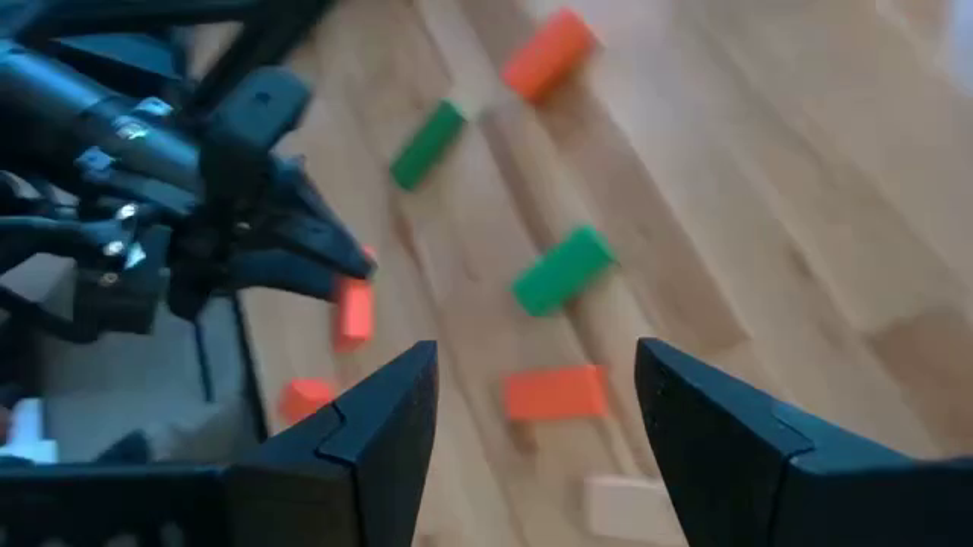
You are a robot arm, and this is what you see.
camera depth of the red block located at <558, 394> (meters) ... 0.300
